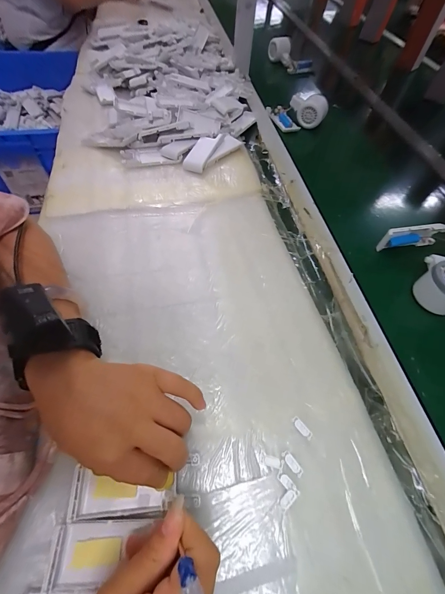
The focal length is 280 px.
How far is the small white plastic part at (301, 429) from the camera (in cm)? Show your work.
Opposite edges: (293, 418), (310, 438)
Real size: about 2.6 cm
Size in the image = sqrt((310 - 293)^2 + (438 - 418)^2) = 26 px
Distance from the camera = focal length * real size / size in the image = 280 * 2.6 / 26 = 28.0 cm
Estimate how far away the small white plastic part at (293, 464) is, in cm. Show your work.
Opposite edges: (283, 452), (301, 475)
Real size: about 2.7 cm
Size in the image = sqrt((301 - 283)^2 + (475 - 452)^2) = 29 px
Distance from the camera = focal length * real size / size in the image = 280 * 2.7 / 29 = 26.1 cm
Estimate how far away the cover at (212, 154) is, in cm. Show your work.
Opposite edges: (183, 168), (232, 136)
Real size: about 11.0 cm
Size in the image = sqrt((232 - 183)^2 + (168 - 136)^2) = 59 px
Distance from the camera = focal length * real size / size in the image = 280 * 11.0 / 59 = 52.2 cm
